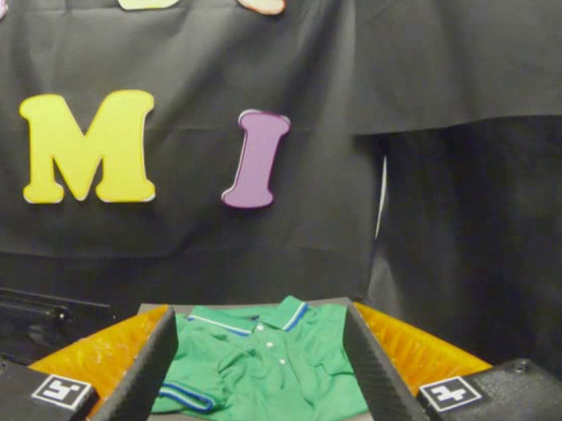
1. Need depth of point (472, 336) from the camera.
Estimated at 59.4 cm.
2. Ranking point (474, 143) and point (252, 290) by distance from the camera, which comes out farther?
Probably point (252, 290).
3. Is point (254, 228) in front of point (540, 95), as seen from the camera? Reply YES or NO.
NO.
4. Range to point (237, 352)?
Approximately 38.5 cm.
